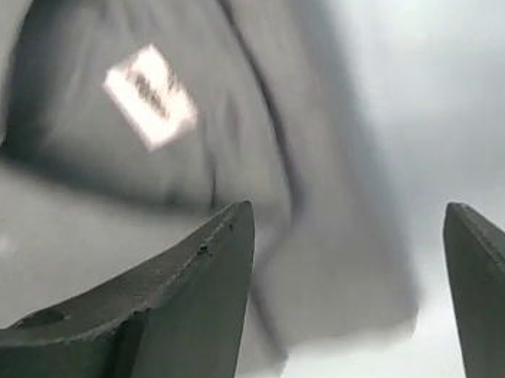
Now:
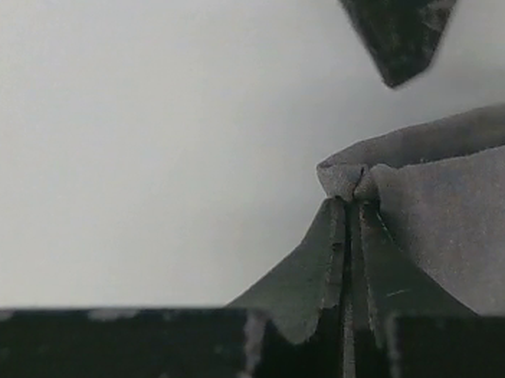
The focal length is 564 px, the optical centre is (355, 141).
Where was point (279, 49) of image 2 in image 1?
out of view
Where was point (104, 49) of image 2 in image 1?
out of view
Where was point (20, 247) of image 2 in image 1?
out of view
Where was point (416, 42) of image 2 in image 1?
moved
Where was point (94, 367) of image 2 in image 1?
on the gripper
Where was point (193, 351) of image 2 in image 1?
on the gripper
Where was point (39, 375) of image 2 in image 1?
on the gripper
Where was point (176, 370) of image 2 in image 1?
on the gripper
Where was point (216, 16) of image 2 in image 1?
out of view
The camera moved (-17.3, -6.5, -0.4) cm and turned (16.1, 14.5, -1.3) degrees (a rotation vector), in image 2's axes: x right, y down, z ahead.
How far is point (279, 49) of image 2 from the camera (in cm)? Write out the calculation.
Match in image 1: out of view, so can't triangulate
Depth by eye ≈ 22.5 cm
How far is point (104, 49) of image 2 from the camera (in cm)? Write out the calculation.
Match in image 1: out of view, so can't triangulate
Depth by eye ≈ 21.8 cm
